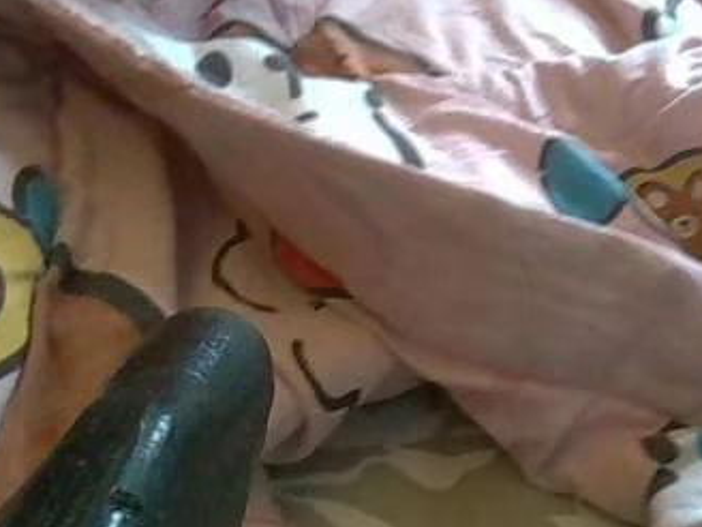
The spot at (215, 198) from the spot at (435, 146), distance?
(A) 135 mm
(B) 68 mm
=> A
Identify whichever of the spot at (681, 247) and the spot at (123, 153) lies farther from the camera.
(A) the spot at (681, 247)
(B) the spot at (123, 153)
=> A
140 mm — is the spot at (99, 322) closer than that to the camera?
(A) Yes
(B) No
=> B
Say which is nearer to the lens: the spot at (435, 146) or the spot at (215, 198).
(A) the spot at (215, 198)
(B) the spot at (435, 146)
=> A
